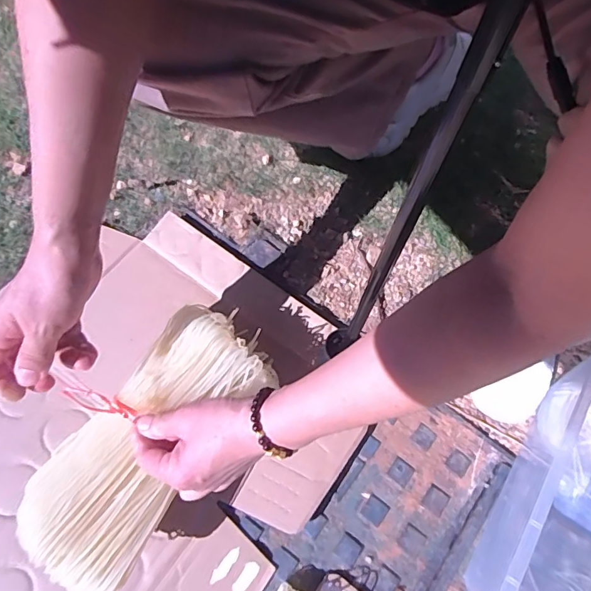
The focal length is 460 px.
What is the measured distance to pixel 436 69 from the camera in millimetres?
608

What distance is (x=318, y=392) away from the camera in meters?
0.29

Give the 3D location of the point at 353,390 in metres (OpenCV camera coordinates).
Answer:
(0.037, 0.057, 0.276)

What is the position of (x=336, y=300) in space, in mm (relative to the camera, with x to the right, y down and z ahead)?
(55, 6, 587)

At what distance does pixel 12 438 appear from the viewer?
50.8cm

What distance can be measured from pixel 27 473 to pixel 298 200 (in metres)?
0.44

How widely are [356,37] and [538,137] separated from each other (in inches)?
17.04

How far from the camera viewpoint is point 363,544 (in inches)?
18.59

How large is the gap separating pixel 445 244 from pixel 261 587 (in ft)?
1.51

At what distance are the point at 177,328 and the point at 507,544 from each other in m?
0.40

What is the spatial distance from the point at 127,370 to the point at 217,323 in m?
0.14

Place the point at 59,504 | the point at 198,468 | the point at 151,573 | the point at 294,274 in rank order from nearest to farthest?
the point at 198,468
the point at 59,504
the point at 151,573
the point at 294,274

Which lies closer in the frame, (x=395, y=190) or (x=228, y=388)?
(x=228, y=388)

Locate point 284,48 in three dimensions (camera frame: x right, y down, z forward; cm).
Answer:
(-0.7, -20.9, 39.9)

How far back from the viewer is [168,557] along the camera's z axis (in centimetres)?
46.4

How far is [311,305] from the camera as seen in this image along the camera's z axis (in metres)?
0.57

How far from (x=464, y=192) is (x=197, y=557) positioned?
59.5 centimetres

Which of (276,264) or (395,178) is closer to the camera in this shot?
(276,264)

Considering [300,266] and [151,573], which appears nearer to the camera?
[151,573]

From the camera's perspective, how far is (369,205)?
25.58 inches

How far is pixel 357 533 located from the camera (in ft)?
1.56

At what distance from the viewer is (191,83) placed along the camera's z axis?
392 mm

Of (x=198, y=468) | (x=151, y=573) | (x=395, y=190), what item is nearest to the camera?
(x=198, y=468)
